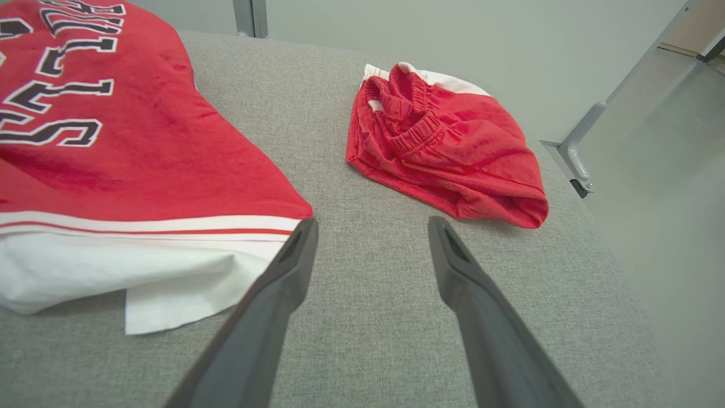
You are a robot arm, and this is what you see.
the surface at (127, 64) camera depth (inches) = 7.6
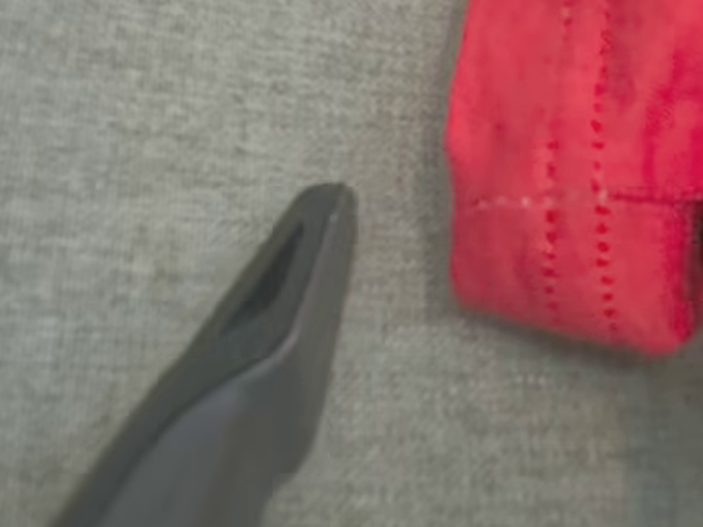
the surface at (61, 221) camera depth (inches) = 3.7
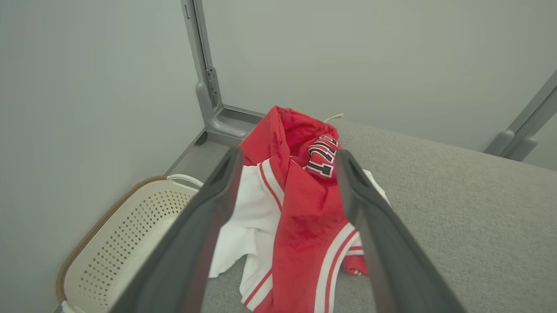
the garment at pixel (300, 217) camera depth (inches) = 8.6
